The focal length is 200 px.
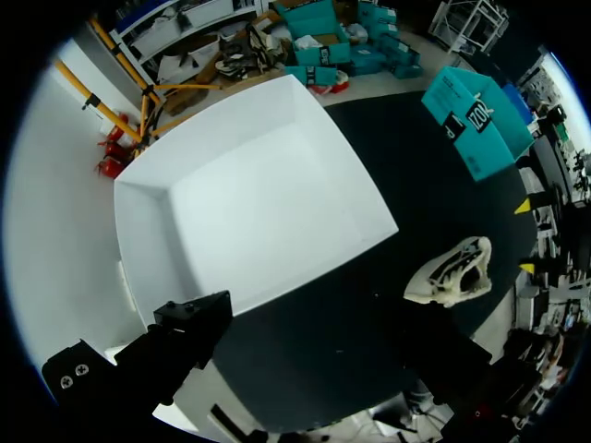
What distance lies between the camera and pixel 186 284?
0.337 metres

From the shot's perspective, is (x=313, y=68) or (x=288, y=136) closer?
(x=288, y=136)

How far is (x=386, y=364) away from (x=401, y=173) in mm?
407

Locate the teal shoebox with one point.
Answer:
(476,121)

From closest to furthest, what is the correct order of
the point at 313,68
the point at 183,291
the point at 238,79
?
the point at 183,291 < the point at 313,68 < the point at 238,79

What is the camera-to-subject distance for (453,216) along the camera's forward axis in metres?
0.351

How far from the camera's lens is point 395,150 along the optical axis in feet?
1.232

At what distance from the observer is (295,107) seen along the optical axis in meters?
0.329

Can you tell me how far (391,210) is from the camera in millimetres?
355

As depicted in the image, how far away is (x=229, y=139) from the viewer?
0.343 m

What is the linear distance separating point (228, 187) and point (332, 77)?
47.37 inches

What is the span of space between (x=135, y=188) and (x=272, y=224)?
0.312 m

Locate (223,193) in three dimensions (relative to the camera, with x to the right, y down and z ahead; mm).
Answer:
(-152, -66, 363)

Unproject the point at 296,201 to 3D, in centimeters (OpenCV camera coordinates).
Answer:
(-0.7, -4.5, 35.7)

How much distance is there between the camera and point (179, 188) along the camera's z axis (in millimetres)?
368

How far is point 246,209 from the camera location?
0.357 meters

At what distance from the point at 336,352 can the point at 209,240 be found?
12.92 inches

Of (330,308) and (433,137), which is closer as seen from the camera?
(330,308)

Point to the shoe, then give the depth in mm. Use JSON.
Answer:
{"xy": [452, 271], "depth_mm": 256}

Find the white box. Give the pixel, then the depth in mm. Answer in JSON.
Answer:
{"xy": [250, 194], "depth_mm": 361}
